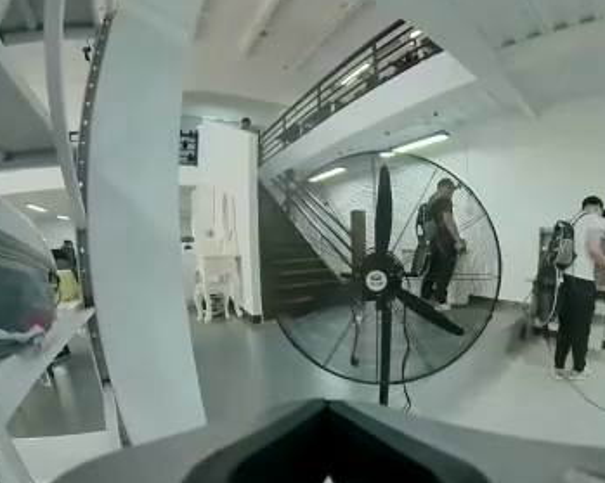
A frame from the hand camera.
1. For this image, determine the depth of the spot at pixel (137, 423).
A: 0.5 m B: 0.8 m
A
2. Given 6.3 m, is the spot at pixel (326, 96) nearer the camera than that?
A: Yes B: No
A
3. If you measured from the camera, would the spot at pixel (111, 68) or the spot at pixel (512, 173) be closer?
A: the spot at pixel (111, 68) B: the spot at pixel (512, 173)
A
4. How far is the spot at pixel (512, 173) from the spot at pixel (326, 96)?
A: 2.8 m B: 1.4 m
A
5. What is the depth separation between the spot at pixel (203, 374) and the spot at pixel (286, 137), the farther of the two?
A: 2.0 m B: 3.1 m
B
6. does the spot at pixel (312, 106) sit further than 6 m away from the lens
A: No B: Yes
A
